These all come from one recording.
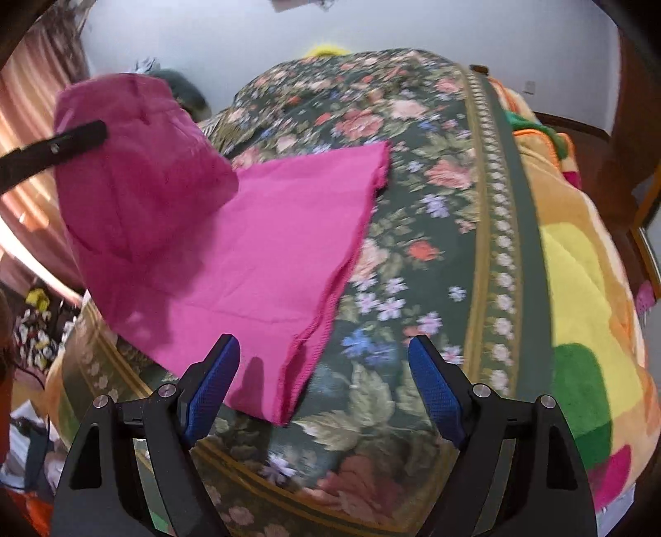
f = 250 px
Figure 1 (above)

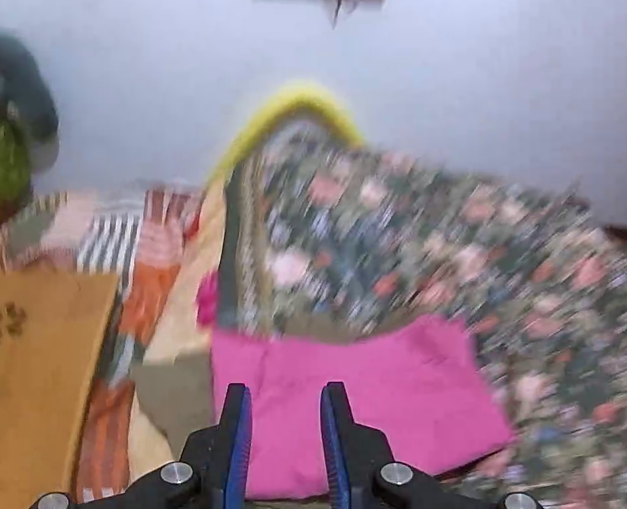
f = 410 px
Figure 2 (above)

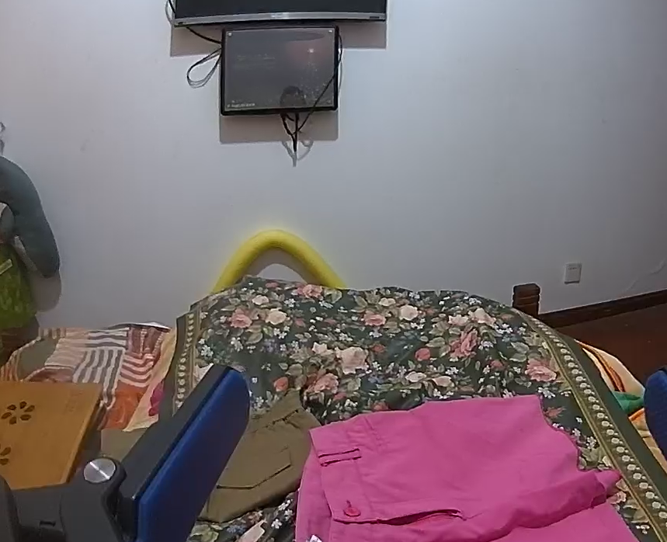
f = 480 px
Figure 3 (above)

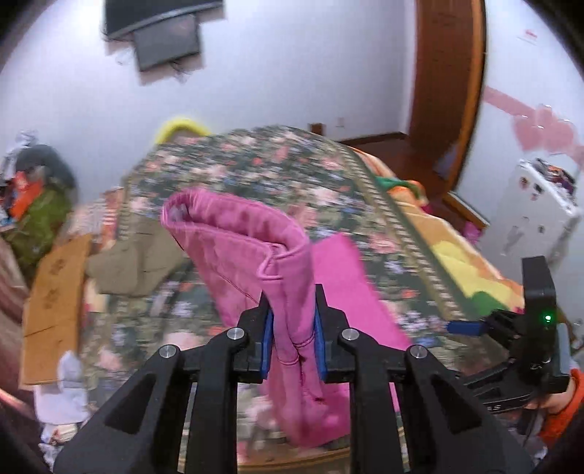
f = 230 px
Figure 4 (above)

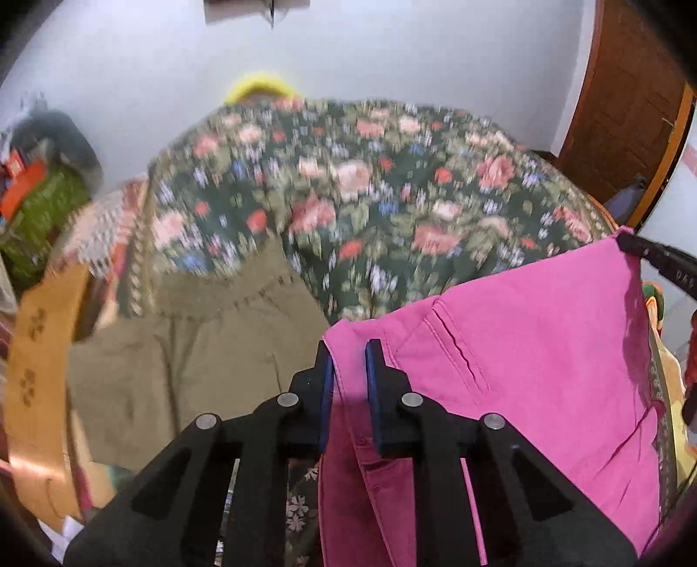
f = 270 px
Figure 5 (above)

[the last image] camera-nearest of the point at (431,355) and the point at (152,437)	the point at (431,355)
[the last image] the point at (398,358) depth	5.2 inches
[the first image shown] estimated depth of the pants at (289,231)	8.1 inches
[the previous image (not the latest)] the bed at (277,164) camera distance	23.1 inches
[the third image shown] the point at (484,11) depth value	61.3 inches
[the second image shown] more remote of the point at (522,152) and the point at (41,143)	the point at (522,152)
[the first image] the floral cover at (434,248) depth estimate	6.6 inches
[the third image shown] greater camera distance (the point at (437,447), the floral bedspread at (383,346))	the floral bedspread at (383,346)
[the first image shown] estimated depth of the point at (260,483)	3.2 inches
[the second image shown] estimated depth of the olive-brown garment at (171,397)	14.0 inches
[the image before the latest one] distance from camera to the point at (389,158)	70.9 inches
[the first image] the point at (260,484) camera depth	3.2 inches
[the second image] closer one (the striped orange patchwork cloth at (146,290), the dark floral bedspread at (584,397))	the dark floral bedspread
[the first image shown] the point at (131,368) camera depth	4.9 inches
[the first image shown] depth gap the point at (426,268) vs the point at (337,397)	1.7 inches
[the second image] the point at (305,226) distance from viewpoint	22.2 inches
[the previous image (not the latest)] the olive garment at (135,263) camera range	16.5 inches
